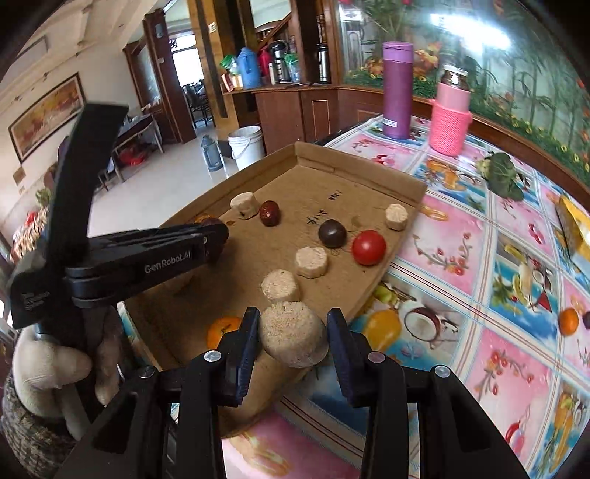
Quick check: how far is the spot at pixel (264, 102) from the spot at pixel (148, 124)?
a. 6.632 meters
b. 1.533 meters
c. 2.498 meters
d. 4.070 meters
-> c.
What's the depth of the spot at pixel (386, 70) in this frame?
a. 0.304 meters
b. 0.033 meters
c. 0.145 meters
d. 0.069 meters
-> a.
How far into the scene is the spot at pixel (357, 87), counting from the camera?
a. 1.741 meters
b. 0.635 meters
c. 1.051 meters
d. 0.383 meters
-> c.
